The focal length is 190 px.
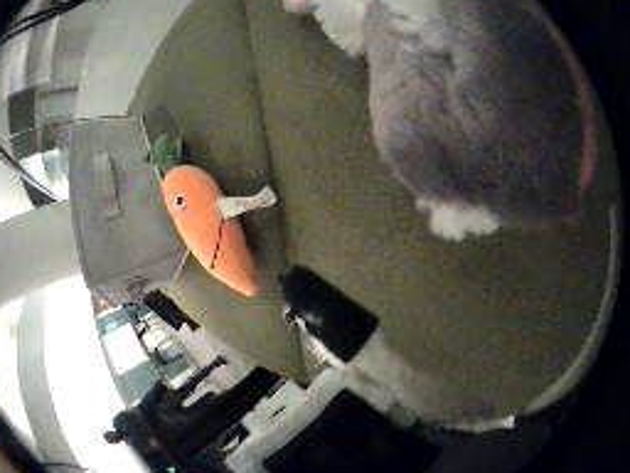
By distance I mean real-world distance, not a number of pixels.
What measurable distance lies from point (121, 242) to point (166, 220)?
0.076m

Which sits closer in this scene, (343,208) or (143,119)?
(343,208)

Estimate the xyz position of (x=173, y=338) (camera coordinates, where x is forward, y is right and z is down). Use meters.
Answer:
(3.610, -3.560, 2.793)

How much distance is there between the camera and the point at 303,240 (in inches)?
6.54

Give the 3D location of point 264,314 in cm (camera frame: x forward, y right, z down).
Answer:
(23.2, -6.4, 10.5)

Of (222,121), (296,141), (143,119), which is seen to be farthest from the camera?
(143,119)

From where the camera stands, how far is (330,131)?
124 millimetres

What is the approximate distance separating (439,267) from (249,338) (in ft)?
0.968

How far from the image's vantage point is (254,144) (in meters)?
0.156

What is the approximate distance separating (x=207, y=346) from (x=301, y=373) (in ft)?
7.855

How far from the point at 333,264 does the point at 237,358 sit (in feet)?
6.205

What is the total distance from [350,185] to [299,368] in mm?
260

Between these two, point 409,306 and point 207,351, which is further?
point 207,351

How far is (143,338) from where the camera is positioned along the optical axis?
362.0 centimetres

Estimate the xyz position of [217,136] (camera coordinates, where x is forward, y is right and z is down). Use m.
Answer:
(0.173, -0.107, -0.114)

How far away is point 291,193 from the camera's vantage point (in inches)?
6.15

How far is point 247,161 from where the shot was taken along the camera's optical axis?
0.166 m

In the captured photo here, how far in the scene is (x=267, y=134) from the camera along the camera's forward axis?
5.79 inches

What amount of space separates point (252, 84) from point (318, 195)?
0.411ft

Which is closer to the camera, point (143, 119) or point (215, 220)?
point (215, 220)

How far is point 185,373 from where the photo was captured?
3.343 metres

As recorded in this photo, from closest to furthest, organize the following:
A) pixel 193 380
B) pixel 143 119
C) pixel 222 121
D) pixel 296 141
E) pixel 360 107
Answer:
1. pixel 360 107
2. pixel 296 141
3. pixel 222 121
4. pixel 143 119
5. pixel 193 380

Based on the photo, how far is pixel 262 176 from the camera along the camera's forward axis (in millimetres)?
164
